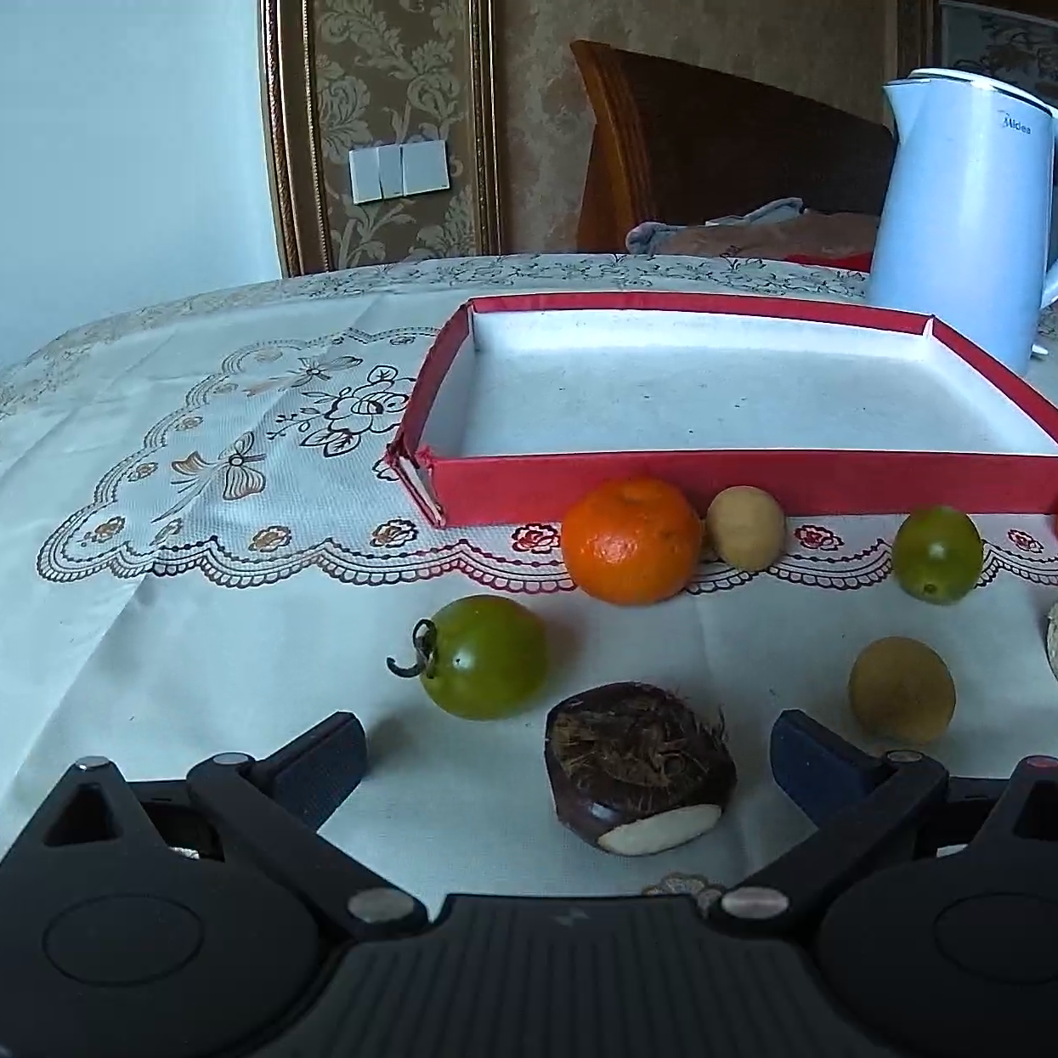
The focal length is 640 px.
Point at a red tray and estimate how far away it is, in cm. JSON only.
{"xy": [768, 479], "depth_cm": 22.3}
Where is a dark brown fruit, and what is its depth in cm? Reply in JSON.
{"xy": [638, 776], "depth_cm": 12.6}
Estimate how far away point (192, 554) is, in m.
0.223
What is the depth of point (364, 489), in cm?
25.8
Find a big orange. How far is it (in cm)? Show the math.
Location: (630, 540)
Edge pixels: (561, 541), (704, 541)
Apparent size = 704 - 561 = 143 px
True size: about 4.4 cm
Distance = focal length * true size / apparent size = 640 * 4.4 / 143 = 19.7 cm
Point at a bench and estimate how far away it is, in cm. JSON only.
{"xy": [152, 613], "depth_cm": 19.6}
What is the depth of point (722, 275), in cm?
56.2
